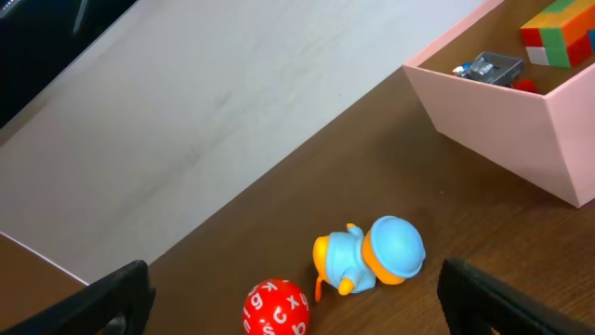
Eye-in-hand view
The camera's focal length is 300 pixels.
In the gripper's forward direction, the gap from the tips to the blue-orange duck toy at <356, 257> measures 142mm.
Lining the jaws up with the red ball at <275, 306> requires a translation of 19mm to the left and 154mm down.
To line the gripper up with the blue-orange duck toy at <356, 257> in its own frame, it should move 54mm to the right and 123mm down.
